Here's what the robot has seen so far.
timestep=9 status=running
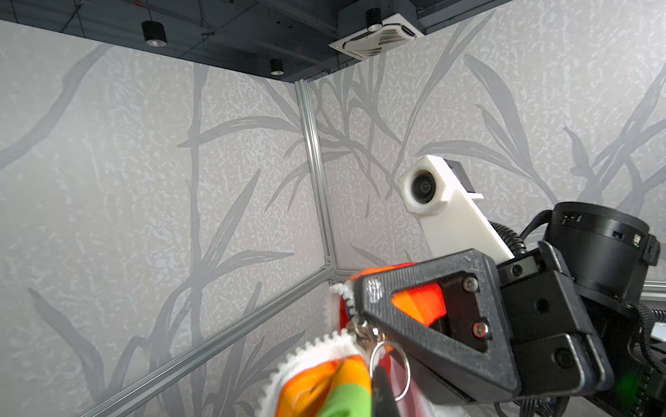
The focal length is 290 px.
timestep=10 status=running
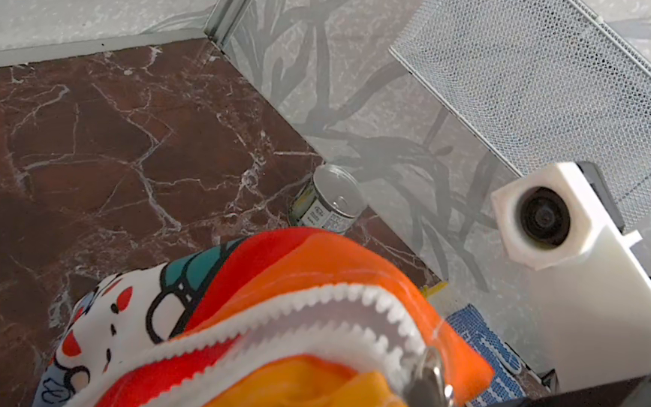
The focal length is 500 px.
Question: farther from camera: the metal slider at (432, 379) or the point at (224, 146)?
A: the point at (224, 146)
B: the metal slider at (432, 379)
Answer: A

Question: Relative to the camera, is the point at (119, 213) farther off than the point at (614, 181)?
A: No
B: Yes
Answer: A

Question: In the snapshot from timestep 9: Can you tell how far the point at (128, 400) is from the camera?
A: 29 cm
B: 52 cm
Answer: B

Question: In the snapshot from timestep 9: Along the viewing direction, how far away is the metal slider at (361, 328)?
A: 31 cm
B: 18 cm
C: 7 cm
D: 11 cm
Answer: D

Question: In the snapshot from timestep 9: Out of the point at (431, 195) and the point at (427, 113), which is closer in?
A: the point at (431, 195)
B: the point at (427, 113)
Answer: A

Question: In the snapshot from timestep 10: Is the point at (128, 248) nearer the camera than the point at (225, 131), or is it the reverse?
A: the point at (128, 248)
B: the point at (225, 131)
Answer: A

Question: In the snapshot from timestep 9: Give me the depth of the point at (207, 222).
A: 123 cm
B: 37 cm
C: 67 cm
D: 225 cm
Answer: C

